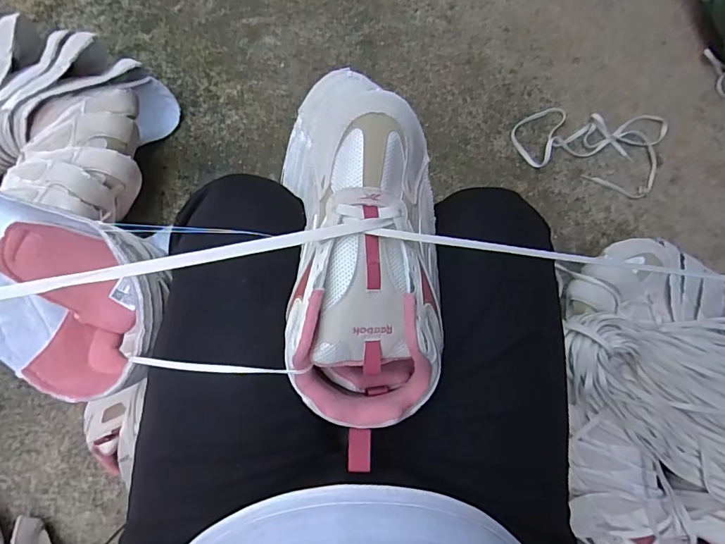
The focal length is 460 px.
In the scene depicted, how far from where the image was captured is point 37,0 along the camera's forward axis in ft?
2.80

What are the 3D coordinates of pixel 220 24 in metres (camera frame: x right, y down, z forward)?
(-0.266, -0.464, 0.869)

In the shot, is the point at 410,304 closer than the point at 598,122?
Yes

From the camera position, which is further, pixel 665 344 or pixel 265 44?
pixel 265 44

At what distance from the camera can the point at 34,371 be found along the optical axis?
0.40 m

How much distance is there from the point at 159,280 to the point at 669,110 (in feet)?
3.10

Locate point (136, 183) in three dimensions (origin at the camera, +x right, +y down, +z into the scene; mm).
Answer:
(-350, -137, 717)

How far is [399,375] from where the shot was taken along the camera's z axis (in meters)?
0.38

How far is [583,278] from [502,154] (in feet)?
0.95

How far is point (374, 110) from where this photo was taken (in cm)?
32.7

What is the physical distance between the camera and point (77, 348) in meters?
0.43

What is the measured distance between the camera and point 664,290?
0.69 meters

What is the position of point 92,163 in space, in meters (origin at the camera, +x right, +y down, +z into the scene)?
(-0.389, -0.157, 0.668)

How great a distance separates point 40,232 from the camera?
394 mm

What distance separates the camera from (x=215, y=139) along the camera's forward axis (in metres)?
0.84

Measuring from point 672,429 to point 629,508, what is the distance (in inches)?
4.93

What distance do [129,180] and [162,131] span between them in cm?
16.7

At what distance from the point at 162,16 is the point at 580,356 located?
924 mm

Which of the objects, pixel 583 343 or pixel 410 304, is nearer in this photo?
pixel 410 304

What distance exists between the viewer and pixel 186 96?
33.31 inches

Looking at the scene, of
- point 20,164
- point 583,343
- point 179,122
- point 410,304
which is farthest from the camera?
point 179,122

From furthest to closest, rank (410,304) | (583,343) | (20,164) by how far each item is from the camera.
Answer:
(20,164) → (583,343) → (410,304)

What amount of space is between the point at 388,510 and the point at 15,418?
76.1 centimetres
